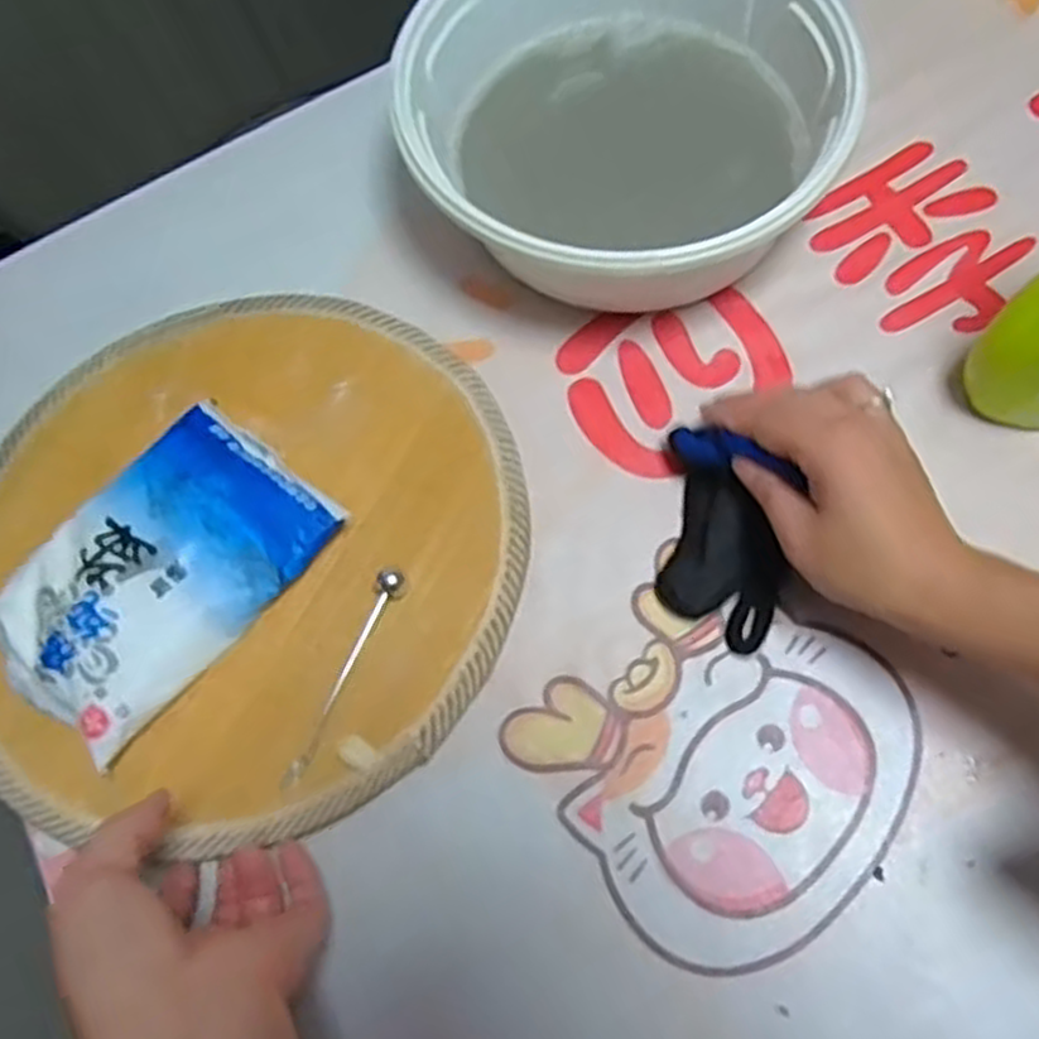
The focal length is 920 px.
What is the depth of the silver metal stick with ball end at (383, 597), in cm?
42.6
